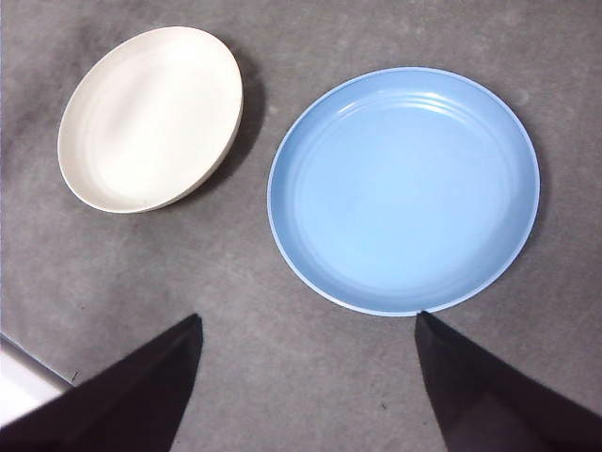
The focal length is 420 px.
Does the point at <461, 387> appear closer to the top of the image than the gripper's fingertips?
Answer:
nope
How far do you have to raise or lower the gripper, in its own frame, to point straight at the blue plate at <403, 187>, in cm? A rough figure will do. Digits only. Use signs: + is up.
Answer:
-2
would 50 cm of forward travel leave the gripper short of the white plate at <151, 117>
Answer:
nope
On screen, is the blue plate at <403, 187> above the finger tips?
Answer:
yep
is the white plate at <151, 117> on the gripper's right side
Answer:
nope
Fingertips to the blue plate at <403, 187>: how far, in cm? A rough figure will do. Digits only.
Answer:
23
